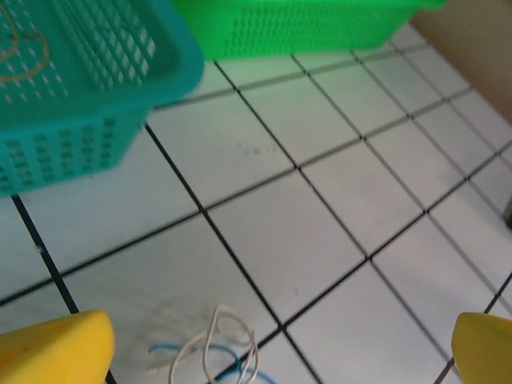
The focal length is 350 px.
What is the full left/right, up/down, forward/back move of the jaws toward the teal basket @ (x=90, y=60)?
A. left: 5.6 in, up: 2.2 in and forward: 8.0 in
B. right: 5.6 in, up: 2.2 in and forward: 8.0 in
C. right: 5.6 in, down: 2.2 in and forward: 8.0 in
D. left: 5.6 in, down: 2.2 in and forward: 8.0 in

A

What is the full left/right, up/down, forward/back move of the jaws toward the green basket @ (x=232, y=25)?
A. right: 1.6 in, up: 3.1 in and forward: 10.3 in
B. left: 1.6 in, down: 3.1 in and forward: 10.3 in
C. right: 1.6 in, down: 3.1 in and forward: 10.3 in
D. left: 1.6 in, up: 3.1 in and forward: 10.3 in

D

